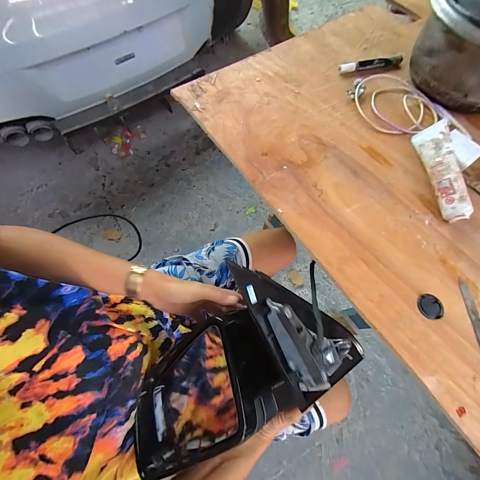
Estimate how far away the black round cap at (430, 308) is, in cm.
30.9
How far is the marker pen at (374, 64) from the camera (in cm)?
48.3
